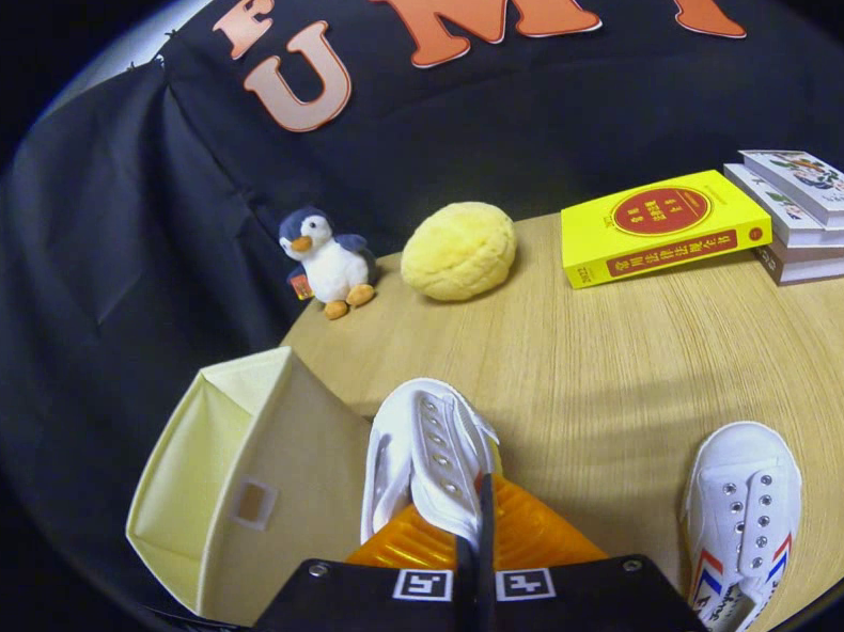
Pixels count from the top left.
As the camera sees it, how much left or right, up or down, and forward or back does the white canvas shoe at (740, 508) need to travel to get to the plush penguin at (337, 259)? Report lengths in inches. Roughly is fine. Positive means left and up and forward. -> (15, 10, 17)
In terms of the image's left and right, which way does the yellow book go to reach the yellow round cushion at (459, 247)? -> left
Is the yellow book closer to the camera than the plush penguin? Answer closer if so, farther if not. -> closer
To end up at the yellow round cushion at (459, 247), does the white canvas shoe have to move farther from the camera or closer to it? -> farther
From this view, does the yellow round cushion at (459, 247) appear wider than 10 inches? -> No
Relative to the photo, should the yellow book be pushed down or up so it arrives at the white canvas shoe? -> down
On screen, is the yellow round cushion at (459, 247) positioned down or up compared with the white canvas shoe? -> up
